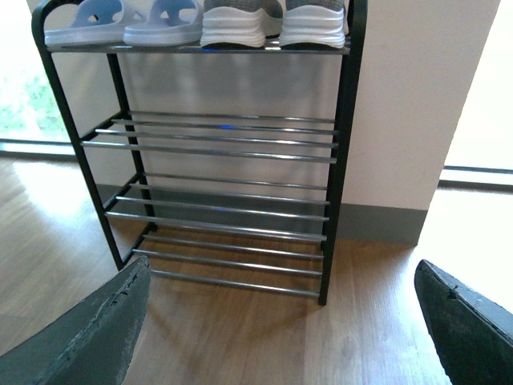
The distance from the gripper fingertips to the white textured shoe sole at [316, 24] is what in cm? Format: JSON
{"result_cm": 40.1}
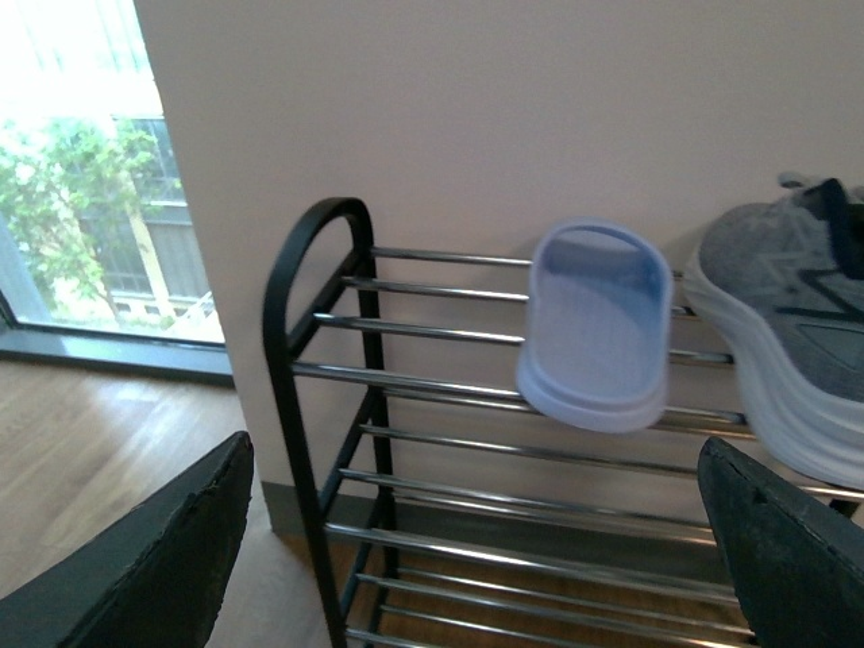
The distance from the gripper fingertips to the white textured shoe sole is what in cm? Format: JSON
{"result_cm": 25.4}
